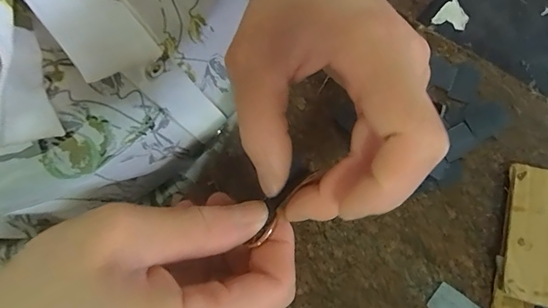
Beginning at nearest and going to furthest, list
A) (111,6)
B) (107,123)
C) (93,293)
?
1. (93,293)
2. (111,6)
3. (107,123)

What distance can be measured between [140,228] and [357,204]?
0.245ft

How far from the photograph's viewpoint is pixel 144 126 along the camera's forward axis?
0.255 meters

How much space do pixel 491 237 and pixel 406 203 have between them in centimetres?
5.6

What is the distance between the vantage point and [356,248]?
24.7 cm

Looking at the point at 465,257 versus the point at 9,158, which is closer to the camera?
the point at 9,158

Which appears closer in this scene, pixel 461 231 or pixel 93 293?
pixel 93 293

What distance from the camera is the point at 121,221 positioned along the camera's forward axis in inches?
5.87

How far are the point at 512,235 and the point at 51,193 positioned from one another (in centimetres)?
25.8

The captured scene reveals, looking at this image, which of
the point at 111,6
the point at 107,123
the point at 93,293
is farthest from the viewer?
the point at 107,123

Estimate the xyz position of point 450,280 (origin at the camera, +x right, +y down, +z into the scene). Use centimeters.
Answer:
(10.6, 7.6, 23.0)

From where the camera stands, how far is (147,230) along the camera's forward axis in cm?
15.1

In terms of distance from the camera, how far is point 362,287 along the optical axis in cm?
23.8

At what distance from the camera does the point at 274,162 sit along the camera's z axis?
0.556 feet

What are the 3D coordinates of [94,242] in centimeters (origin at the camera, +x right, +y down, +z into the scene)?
(-5.7, 2.9, 14.5)

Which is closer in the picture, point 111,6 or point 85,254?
point 85,254

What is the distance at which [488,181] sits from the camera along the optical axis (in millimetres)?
248

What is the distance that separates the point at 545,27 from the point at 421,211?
194 millimetres

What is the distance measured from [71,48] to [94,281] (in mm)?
96

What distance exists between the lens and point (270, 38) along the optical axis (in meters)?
0.162

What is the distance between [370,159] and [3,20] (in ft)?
0.440

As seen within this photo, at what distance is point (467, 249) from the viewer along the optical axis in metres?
0.236

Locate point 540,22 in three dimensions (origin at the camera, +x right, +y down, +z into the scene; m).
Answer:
(0.215, -0.107, 0.306)
